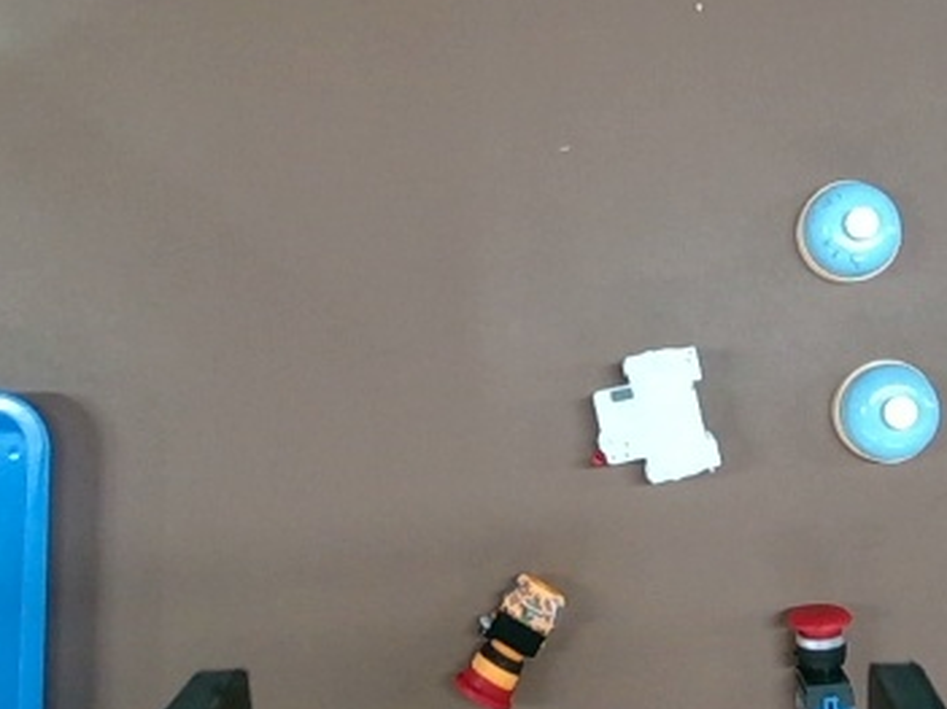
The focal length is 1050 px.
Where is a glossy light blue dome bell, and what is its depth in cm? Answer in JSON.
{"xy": [848, 227], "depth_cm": 63.1}
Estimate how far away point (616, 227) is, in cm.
66.6
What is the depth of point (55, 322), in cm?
65.6
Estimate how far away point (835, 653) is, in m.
0.61
